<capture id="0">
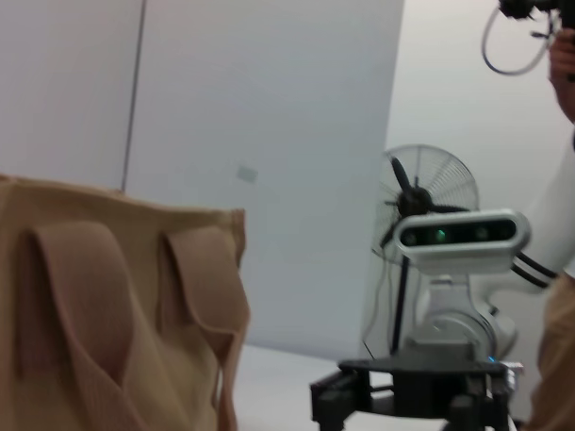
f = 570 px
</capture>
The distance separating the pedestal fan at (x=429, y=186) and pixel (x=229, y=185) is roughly 1.8 m.
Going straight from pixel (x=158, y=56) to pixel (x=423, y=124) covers 1.7 m.
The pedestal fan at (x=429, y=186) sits 2.5 m from the camera.
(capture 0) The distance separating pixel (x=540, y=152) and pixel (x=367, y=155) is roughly 1.8 m.
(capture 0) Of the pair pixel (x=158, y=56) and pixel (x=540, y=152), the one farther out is pixel (x=540, y=152).
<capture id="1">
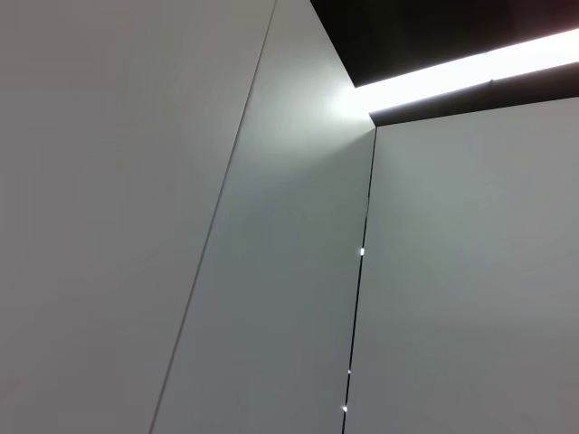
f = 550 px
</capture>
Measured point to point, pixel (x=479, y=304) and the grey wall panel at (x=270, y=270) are 0.4 m apart.
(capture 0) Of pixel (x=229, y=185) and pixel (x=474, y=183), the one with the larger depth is pixel (x=474, y=183).
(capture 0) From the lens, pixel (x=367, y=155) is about 0.8 m away.
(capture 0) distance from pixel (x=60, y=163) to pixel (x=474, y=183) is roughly 2.0 m
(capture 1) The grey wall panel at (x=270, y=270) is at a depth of 0.7 m.
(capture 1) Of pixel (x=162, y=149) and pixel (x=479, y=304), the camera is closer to pixel (x=162, y=149).
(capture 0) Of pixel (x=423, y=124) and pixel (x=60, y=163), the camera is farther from pixel (x=423, y=124).
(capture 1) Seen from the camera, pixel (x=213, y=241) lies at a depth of 0.6 m.
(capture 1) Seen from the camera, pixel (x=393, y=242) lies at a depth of 1.0 m.
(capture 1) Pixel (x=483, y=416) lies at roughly 0.8 m from the camera.
